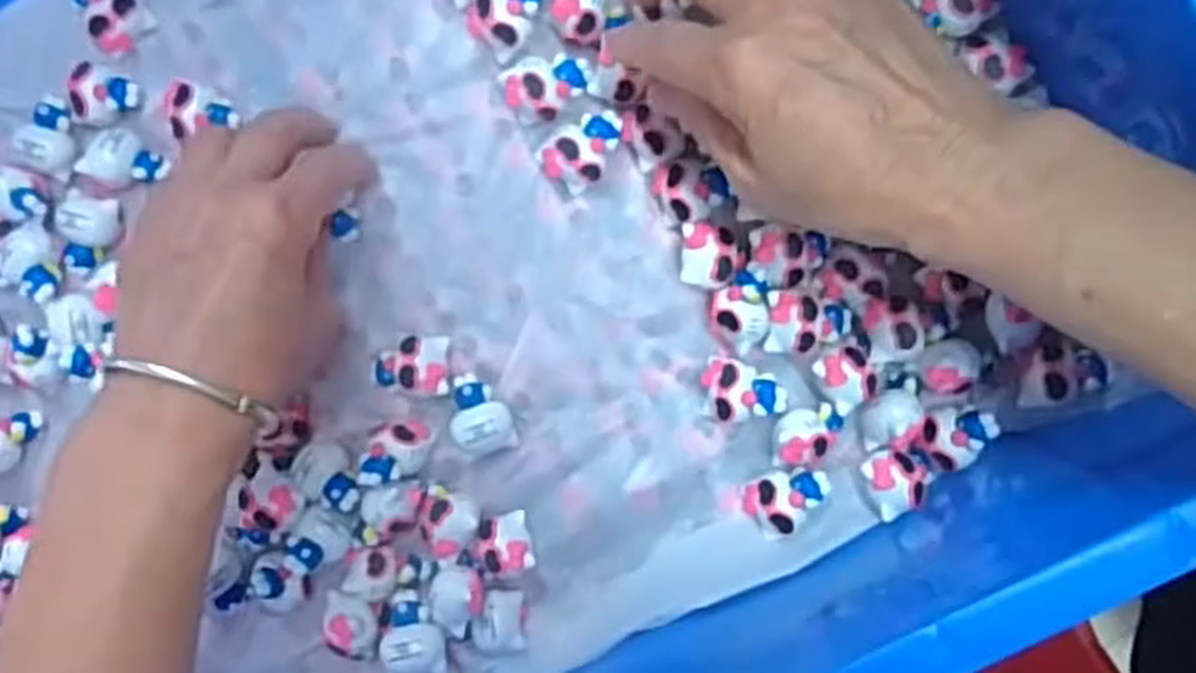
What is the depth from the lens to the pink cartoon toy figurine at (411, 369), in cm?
42.2
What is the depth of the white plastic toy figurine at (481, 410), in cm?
42.4
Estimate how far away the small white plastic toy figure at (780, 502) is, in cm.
41.0
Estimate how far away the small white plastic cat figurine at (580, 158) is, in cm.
41.2
